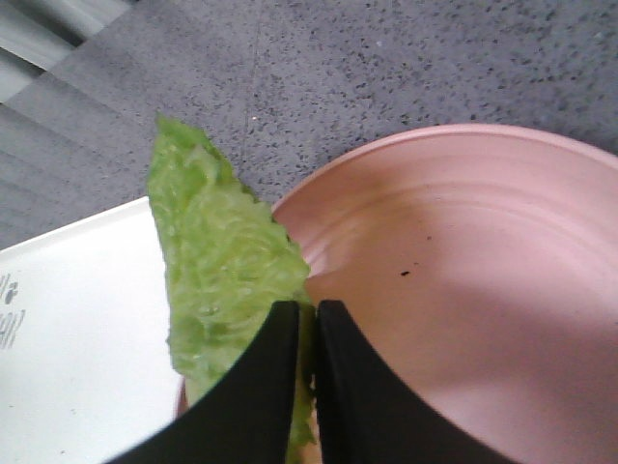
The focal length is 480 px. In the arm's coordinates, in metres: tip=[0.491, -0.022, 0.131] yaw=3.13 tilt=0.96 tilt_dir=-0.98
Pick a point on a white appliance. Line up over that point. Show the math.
White appliance: pixel (89, 381)
Going straight down, the gripper lands at: (427, 361)
Error right in the picture: about -0.218 m
Error up in the picture: about -0.003 m
Picture right, in the arm's axes = (cos(yaw), sin(yaw)) = (cos(3.13), sin(3.13)) = (-1.000, 0.012)
Picture up, in the arm's axes = (-sin(yaw), cos(yaw)) = (-0.012, -1.000)
Move = error right * picture right + error up * picture up = -0.218 * (-1.000, 0.012) + (-0.003) * (-0.012, -1.000) = (0.218, 0.000) m
Target = tip + move = (0.491, -0.022) + (0.218, 0.000) = (0.709, -0.022) m
Distance to move = sqrt(0.218^2 + 0.000^2) = 0.218 m
Lined up before moving (within 0.02 m)? 0.218 >= 0.02, so no
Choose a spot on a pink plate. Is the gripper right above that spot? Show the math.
Pink plate: pixel (464, 241)
Going straight down, the gripper lands at: (427, 361)
Error right in the picture: about 0.019 m
Error up in the picture: about 0.041 m
Picture right, in the arm's axes = (cos(yaw), sin(yaw)) = (cos(3.13), sin(3.13)) = (-1.000, 0.012)
Picture up, in the arm's axes = (-sin(yaw), cos(yaw)) = (-0.012, -1.000)
Move = error right * picture right + error up * picture up = 0.019 * (-1.000, 0.012) + 0.041 * (-0.012, -1.000) = (-0.019, -0.041) m
Target = tip + move = (0.491, -0.022) + (-0.019, -0.041) = (0.472, -0.063) m
Distance to move = sqrt((-0.019)^2 + (-0.041)^2) = 0.045 m
Lined up (within 0.02 m)? 0.045 >= 0.02, so no
